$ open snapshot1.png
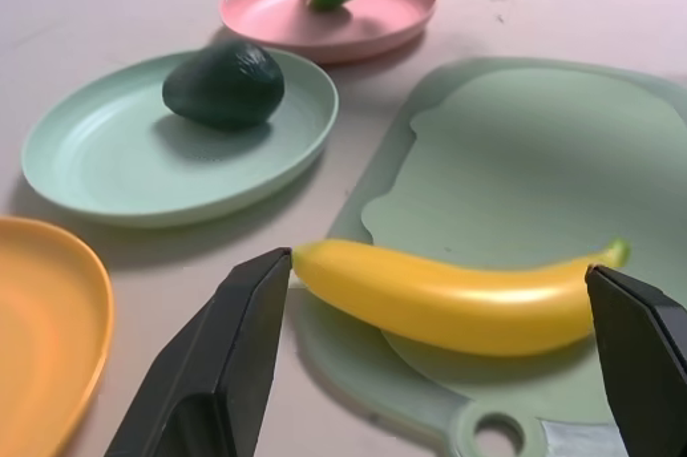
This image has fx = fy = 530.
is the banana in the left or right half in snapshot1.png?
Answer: right
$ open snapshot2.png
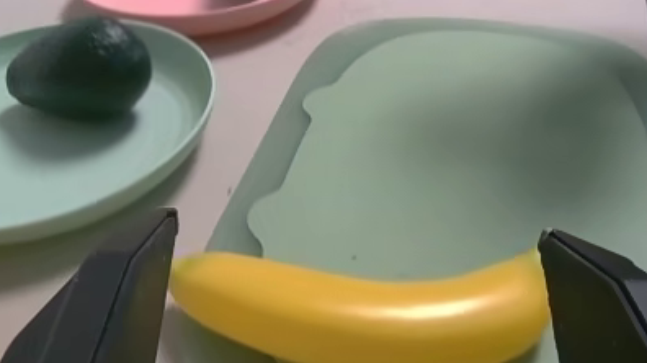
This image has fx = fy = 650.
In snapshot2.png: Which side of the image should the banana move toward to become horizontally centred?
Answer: left
